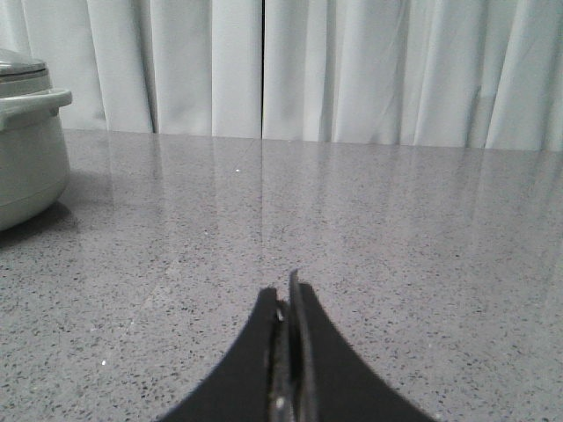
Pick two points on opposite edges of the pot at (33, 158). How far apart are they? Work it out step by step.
Physical size ≈ 13.9 cm
Opposite edges: (36, 59), (36, 214)
Size in pixels = 214 - 59 = 155 px
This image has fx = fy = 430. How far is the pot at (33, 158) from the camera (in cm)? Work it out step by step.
Depth = focal length × physical size / size in pixels = 430 × 13.9 / 155 = 38.6 cm
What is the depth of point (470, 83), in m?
0.71
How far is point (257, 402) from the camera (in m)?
0.07
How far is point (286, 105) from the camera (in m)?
0.76
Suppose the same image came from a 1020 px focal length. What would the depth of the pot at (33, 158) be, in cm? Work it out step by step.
Depth = focal length × physical size / size in pixels = 1020 × 13.9 / 155 = 91.5 cm
